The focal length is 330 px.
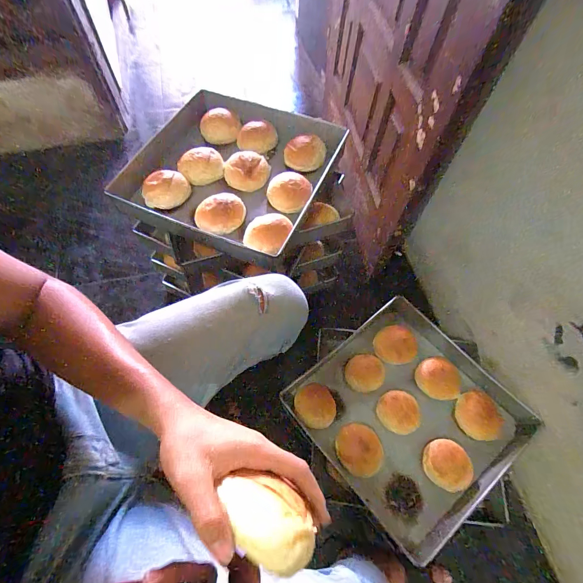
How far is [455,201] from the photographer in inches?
35.35

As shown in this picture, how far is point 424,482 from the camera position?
2.271 ft

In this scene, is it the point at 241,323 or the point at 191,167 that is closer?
the point at 241,323

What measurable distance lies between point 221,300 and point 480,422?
26.28 inches

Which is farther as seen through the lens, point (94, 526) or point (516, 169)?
point (516, 169)

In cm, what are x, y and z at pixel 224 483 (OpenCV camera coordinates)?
(-5.5, 15.7, 25.4)

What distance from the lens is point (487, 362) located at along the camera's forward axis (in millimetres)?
823

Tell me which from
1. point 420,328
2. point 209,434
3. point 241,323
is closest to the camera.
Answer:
point 209,434

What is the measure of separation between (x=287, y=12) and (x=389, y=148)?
1.830m

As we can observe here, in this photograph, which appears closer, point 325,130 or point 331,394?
point 331,394

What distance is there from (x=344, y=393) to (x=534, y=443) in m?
0.397

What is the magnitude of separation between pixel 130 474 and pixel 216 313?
246mm

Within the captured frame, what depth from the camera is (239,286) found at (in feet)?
1.744

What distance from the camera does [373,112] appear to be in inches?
38.38

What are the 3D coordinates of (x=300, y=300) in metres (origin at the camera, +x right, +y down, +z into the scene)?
(0.014, 0.018, 0.558)

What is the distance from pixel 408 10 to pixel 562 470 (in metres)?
1.028

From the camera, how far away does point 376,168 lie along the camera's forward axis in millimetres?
994

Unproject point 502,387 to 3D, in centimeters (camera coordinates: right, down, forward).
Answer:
(49.0, 22.6, 78.7)

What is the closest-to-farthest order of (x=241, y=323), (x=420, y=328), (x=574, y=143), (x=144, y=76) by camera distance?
(x=241, y=323) → (x=574, y=143) → (x=420, y=328) → (x=144, y=76)

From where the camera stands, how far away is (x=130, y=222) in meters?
0.751

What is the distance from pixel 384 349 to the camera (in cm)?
84.2

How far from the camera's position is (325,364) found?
0.812 m

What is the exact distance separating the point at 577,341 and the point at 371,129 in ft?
2.390
